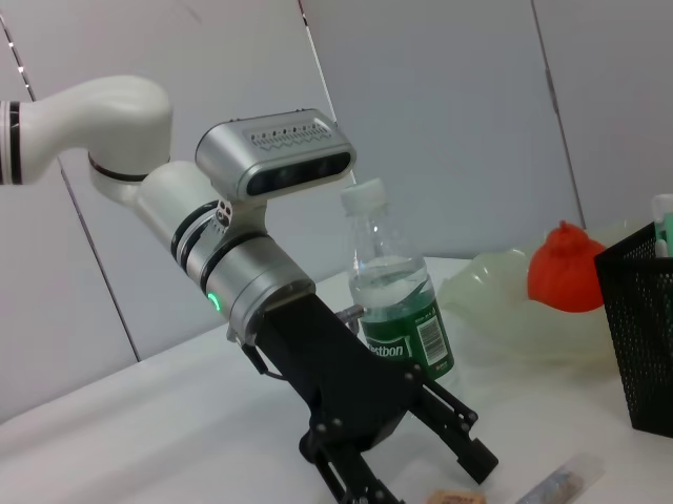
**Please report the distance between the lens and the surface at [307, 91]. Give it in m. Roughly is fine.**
0.98 m

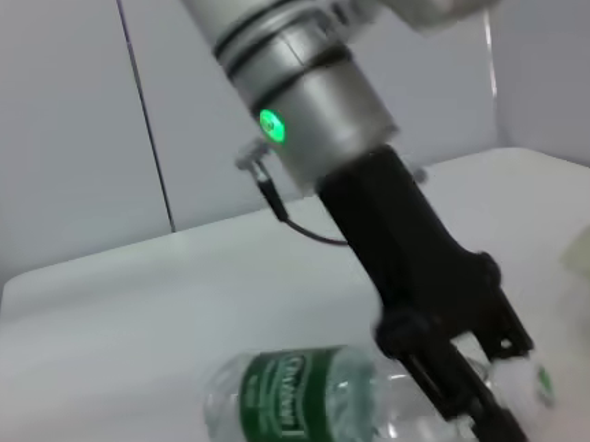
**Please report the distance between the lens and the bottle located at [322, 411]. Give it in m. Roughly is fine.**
0.42 m

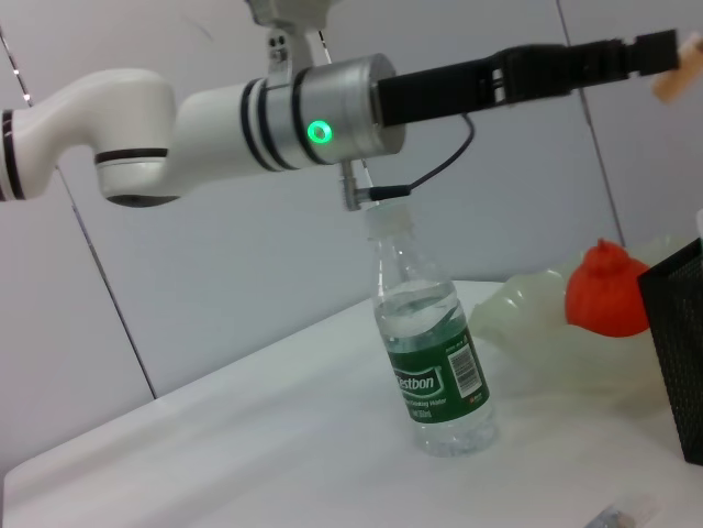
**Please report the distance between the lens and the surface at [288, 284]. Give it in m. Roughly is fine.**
0.96 m

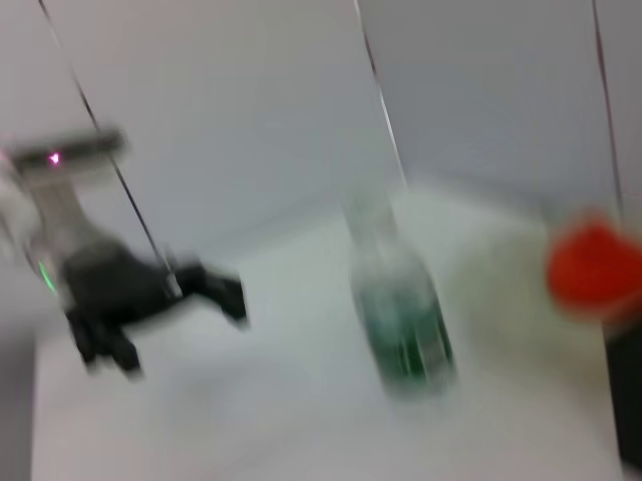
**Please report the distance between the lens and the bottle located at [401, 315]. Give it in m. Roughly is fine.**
0.42 m

